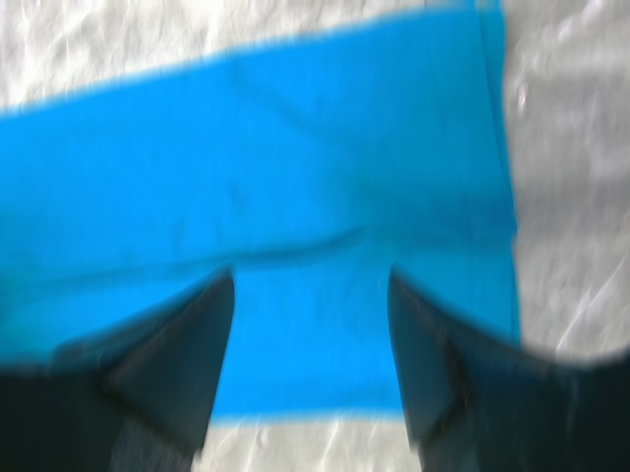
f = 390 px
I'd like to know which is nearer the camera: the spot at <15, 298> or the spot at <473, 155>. the spot at <473, 155>
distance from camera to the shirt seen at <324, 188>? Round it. 8 inches
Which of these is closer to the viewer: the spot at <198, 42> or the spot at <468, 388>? the spot at <468, 388>
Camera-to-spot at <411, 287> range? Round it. 5 inches
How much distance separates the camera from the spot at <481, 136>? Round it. 7 inches
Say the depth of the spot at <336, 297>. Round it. 9 inches
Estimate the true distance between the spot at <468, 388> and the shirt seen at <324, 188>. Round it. 6 inches
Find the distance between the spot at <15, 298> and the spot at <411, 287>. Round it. 11 inches
